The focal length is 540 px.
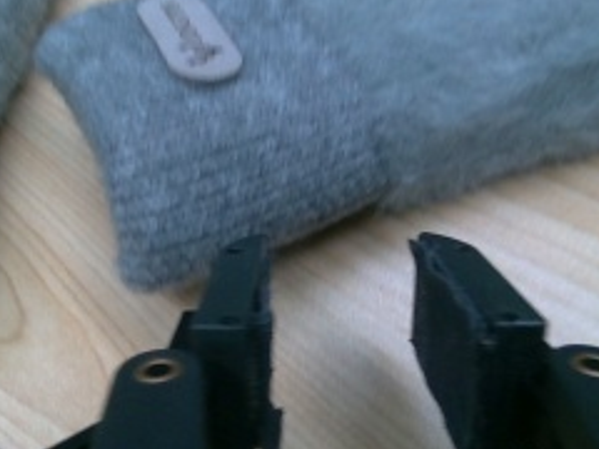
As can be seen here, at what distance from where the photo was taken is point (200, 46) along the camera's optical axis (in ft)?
0.396

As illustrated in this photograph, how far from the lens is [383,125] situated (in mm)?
121

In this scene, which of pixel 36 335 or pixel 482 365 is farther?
pixel 36 335

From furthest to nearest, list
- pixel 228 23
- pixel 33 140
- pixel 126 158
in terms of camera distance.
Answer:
pixel 33 140 > pixel 228 23 > pixel 126 158

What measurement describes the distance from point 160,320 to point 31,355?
3.1 centimetres

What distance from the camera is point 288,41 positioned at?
129mm

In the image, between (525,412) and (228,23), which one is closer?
(525,412)

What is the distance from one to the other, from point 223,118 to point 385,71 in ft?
0.127

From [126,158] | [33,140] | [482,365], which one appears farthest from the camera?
[33,140]

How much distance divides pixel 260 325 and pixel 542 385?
3.7 cm

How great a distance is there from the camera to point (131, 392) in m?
0.062

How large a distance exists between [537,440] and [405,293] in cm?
6.3

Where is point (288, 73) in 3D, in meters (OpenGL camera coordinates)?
(-0.002, 0.034, -0.123)

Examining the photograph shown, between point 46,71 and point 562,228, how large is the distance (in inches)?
5.27

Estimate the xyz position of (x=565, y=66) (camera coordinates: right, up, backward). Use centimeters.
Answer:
(6.2, 3.7, -12.8)

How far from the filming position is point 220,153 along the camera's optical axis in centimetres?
11.2

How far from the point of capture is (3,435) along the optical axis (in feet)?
0.379

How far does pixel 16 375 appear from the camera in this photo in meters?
0.122

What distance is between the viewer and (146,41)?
4.81 inches

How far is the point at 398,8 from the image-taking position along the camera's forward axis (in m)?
0.132

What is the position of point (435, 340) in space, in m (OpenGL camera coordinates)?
(0.021, -0.018, -0.084)

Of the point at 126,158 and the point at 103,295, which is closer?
the point at 126,158

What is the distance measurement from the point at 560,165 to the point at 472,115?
42 millimetres
